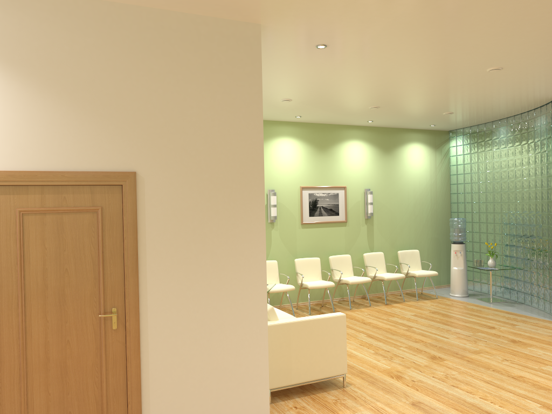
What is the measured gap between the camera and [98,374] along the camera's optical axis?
134 inches

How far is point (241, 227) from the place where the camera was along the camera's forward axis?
387 centimetres

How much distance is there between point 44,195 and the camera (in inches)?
129

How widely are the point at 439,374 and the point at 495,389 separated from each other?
58 centimetres

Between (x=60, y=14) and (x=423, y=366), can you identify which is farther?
(x=423, y=366)

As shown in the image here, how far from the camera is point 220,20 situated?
150 inches

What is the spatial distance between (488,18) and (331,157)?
5173mm

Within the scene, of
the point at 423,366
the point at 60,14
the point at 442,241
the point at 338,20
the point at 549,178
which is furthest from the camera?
the point at 442,241

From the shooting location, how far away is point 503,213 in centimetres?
893

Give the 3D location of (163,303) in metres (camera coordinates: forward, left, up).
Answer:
(3.60, 0.85, -0.73)

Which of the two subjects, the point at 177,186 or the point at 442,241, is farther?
the point at 442,241

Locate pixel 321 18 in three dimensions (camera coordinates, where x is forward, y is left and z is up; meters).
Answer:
(3.85, -0.36, 1.52)

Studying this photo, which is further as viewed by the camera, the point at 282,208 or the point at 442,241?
the point at 442,241

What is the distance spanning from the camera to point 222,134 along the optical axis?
12.5 ft

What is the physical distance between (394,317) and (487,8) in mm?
5165

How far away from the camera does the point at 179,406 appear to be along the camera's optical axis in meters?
3.65

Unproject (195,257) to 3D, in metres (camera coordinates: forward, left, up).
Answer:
(3.71, 0.62, -0.40)

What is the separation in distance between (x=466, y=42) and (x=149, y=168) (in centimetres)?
317

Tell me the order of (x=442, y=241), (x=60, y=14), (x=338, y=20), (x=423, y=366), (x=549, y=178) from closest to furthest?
(x=60, y=14) < (x=338, y=20) < (x=423, y=366) < (x=549, y=178) < (x=442, y=241)

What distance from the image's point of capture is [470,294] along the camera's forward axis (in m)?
9.39

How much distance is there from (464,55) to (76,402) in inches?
186

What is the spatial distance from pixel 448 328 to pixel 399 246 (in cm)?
291

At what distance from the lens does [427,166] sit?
10.0 metres
